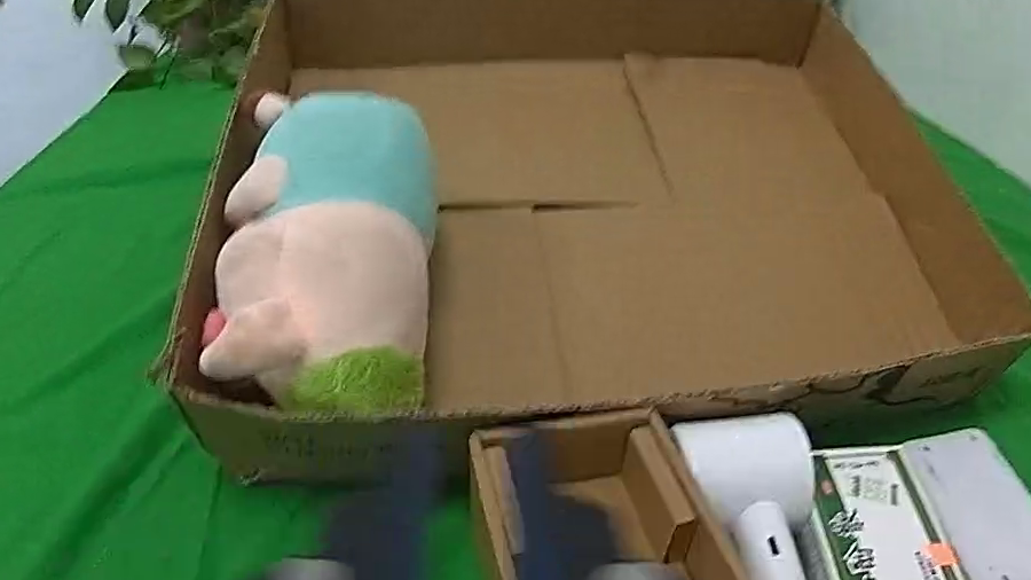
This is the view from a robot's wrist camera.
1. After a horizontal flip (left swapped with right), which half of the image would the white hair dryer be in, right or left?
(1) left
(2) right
1
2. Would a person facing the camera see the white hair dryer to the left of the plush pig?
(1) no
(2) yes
2
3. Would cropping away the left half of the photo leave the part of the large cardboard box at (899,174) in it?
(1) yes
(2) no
1
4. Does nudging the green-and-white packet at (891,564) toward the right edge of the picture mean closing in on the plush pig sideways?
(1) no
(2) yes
1
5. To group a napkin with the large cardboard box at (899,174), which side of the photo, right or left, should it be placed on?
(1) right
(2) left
1
